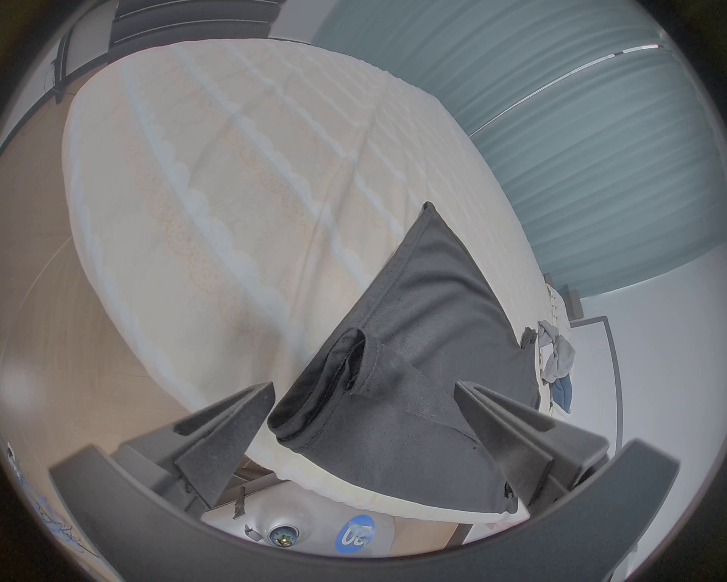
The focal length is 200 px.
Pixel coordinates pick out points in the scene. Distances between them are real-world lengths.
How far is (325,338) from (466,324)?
0.623ft

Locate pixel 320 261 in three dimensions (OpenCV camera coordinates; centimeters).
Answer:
(-3.0, -2.1, 14.0)

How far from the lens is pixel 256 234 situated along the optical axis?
0.386 feet

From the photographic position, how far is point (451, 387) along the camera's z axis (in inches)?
7.31

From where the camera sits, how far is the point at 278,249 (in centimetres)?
12.5

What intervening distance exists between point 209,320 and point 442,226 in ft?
0.912

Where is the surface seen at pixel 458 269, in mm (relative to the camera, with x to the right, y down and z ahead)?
(130, -30, 248)

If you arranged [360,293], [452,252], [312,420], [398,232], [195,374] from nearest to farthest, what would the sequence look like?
[195,374] → [312,420] → [360,293] → [398,232] → [452,252]

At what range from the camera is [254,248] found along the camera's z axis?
4.54 inches

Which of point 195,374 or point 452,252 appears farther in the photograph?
point 452,252

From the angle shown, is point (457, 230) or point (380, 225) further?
point (457, 230)

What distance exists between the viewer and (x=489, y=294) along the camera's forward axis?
29.6 cm

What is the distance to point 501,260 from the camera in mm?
431

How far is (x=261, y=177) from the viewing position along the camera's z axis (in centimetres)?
12.7

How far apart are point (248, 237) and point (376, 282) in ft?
0.339

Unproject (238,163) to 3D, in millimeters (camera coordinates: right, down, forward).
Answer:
(-93, -97, 118)

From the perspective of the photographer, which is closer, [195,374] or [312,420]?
[195,374]

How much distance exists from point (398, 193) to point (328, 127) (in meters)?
0.116

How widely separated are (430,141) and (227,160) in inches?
17.80

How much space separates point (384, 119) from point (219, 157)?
0.987 ft

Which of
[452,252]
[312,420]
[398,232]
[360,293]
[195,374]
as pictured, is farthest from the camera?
[452,252]

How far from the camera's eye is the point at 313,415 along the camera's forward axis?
107mm

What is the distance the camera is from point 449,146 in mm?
468
